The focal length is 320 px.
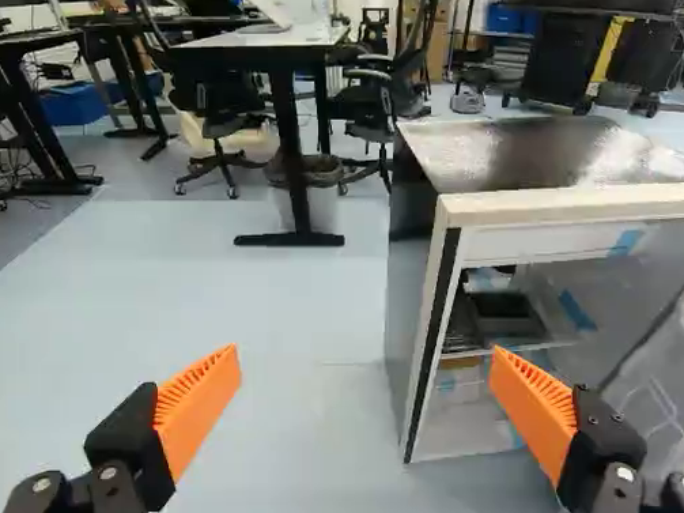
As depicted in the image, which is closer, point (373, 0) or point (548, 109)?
point (373, 0)

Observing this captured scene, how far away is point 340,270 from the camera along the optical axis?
60.78 inches

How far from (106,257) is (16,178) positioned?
1.586m

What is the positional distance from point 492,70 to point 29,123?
15.343ft

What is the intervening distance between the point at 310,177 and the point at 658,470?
57.09 inches

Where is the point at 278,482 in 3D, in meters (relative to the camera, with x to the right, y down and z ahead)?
(-0.173, 0.612, 0.847)

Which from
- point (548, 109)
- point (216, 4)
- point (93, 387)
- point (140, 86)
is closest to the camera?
point (93, 387)

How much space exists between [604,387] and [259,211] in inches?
72.62

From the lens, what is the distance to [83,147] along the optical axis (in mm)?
3256

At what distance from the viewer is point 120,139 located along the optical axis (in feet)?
11.063

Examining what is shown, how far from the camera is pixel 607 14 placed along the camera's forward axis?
2907 millimetres

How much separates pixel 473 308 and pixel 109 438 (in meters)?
0.775

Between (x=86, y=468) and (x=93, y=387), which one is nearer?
(x=86, y=468)

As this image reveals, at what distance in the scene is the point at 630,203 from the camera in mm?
389

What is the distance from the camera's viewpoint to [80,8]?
210.5 cm

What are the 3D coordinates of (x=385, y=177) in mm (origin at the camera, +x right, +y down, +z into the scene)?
(282, -496, 2091)

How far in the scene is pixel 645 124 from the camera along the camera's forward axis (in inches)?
128.34

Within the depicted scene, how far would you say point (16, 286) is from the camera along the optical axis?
63.15 inches

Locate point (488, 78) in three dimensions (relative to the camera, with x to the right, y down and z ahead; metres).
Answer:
(1.930, -2.326, 4.268)

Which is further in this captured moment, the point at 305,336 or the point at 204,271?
the point at 204,271

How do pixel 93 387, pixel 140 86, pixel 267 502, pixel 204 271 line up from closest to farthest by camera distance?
pixel 267 502 < pixel 93 387 < pixel 204 271 < pixel 140 86

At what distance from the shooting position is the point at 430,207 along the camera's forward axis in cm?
47.2

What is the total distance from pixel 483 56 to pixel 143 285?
4844 mm
